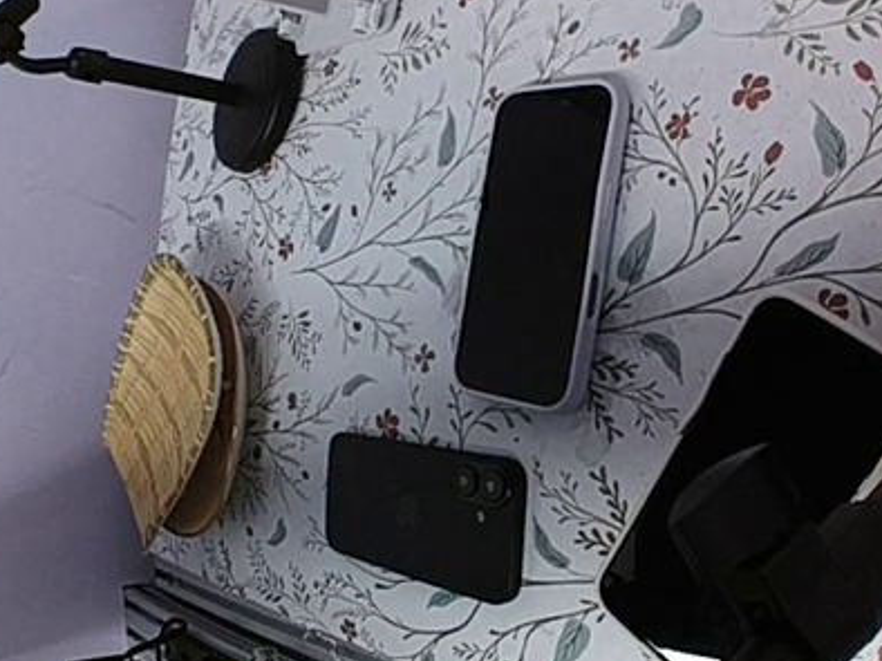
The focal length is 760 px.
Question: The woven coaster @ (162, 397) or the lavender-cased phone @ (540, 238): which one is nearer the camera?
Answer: the lavender-cased phone

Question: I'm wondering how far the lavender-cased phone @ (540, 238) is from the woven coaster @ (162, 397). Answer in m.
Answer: 0.376 m

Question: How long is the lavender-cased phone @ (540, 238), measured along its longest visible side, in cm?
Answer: 15.0 cm

